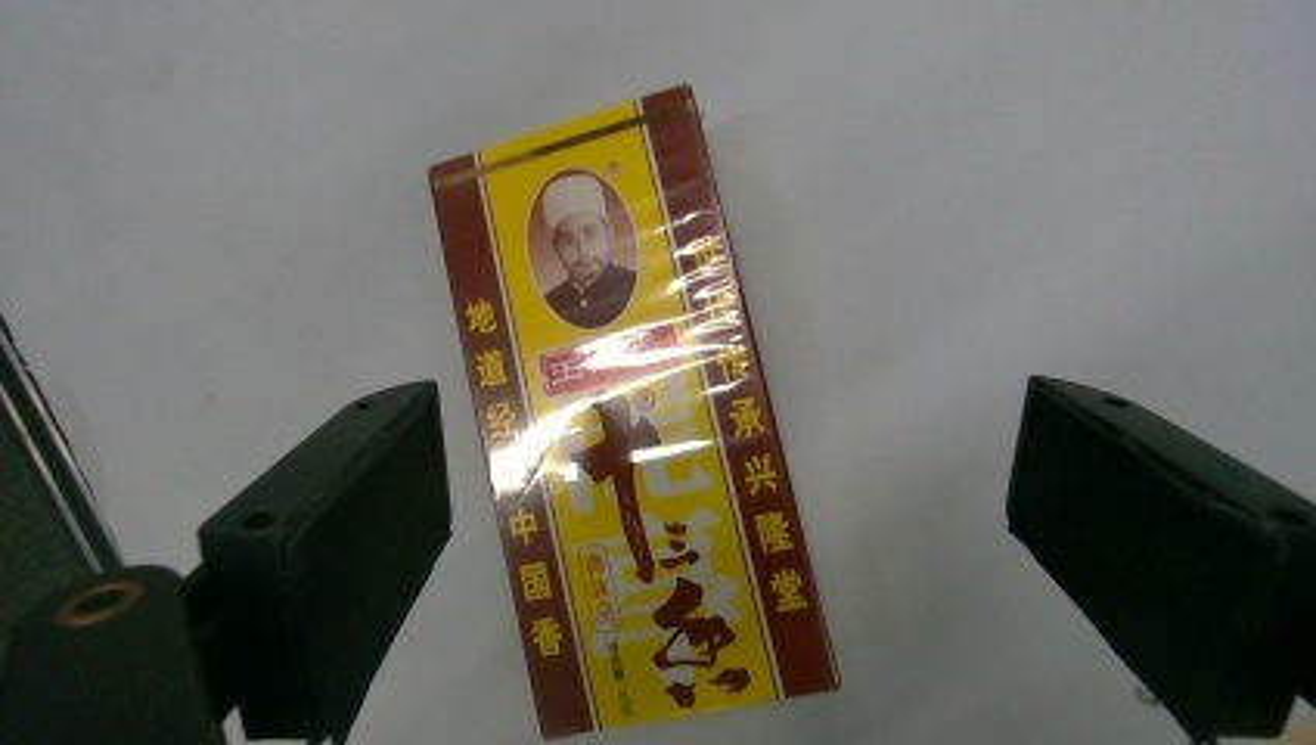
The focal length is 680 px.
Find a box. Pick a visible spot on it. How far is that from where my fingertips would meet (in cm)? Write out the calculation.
Where the fingertips would meet: at (716, 417), depth ≈ 11.4 cm
Box: at (665, 588), depth ≈ 12.8 cm
Ahead = object depth - fingertip depth = 12.8 - 11.4 = 1.4 cm
Right of the fingertips ≈ -0.8 cm
Down from the fingertips ≈ 3.4 cm
Distance = √(ahead² + right² + down²) = √(1.4² + (-0.8)² + 3.4²) = 3.8 cm
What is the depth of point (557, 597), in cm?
13.2
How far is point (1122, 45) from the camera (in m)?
0.142
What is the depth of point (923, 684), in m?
0.142
